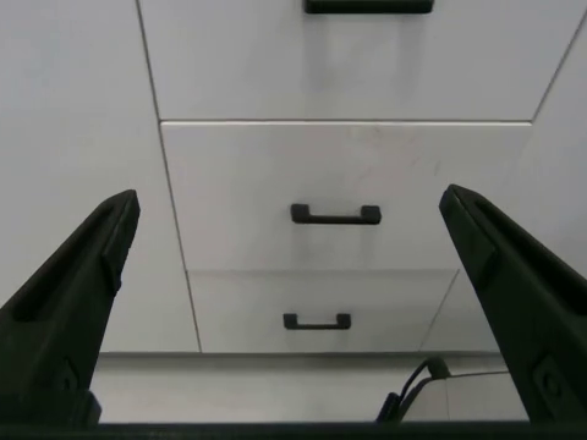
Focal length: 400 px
The depth at the surface at (289, 214) is 18.6 in.
Going straight from the surface at (234, 126) to the surface at (289, 214) covers 5.0 in.
In camera coordinates, the surface at (586, 157) has a depth of 18.0 in.
Looking through the camera, the surface at (384, 278) is about 22.1 in away.
The surface at (225, 70) sits 14.3 in from the camera.
